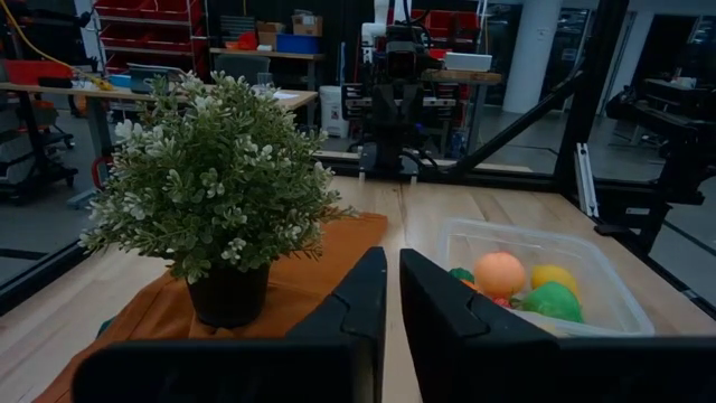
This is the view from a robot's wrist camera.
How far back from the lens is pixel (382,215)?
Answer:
about 59.0 centimeters
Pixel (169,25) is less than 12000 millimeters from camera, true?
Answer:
yes
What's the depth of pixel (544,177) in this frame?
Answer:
about 78.4 centimeters
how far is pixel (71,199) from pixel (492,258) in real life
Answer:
about 319.2 centimeters
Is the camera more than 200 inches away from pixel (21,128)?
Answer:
no
